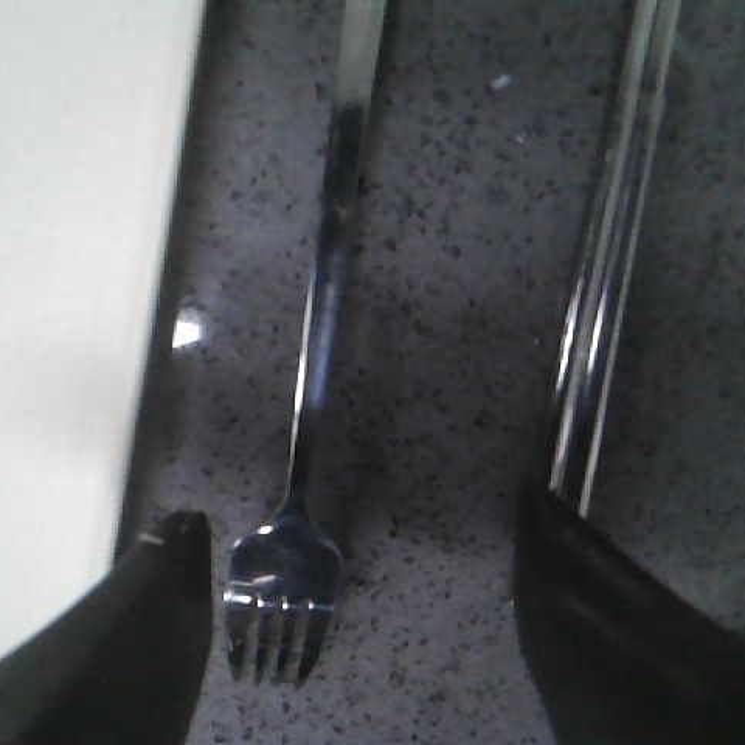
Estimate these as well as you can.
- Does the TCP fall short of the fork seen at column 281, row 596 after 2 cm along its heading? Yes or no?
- Yes
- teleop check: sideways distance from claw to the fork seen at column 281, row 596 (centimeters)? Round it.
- Left 2 cm
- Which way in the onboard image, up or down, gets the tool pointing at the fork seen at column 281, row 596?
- Down
